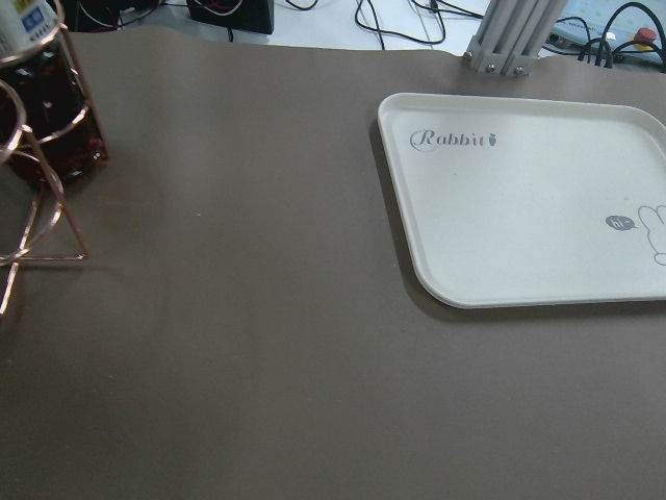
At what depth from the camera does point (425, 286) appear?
347 millimetres

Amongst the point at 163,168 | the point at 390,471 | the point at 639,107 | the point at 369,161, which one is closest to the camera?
the point at 390,471

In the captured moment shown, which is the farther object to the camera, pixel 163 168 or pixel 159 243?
pixel 163 168

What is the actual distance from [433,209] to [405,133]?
87 millimetres

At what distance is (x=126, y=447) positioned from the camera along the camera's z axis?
266 mm

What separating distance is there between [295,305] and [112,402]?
0.12 meters

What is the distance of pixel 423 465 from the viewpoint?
0.939 ft

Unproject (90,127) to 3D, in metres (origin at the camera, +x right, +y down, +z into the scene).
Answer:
(-0.166, -0.085, 0.330)

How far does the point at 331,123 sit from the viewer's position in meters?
0.43

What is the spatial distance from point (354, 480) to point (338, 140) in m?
0.27

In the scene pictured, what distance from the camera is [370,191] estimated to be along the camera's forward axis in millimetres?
398

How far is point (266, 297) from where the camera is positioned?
1.082 ft

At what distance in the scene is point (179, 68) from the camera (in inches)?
17.36

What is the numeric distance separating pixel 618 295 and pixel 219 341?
0.993ft

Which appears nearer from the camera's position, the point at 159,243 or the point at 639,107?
the point at 159,243

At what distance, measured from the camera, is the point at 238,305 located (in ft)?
1.06

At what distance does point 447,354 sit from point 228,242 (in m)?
0.17

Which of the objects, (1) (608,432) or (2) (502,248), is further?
(2) (502,248)

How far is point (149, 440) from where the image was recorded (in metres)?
0.27

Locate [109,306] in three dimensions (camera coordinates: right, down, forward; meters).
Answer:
(-0.142, 0.034, 0.308)

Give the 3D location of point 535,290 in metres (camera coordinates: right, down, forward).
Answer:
(0.153, 0.028, 0.367)

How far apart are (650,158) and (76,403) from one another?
538 mm

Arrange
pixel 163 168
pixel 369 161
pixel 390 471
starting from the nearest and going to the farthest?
pixel 390 471 < pixel 163 168 < pixel 369 161
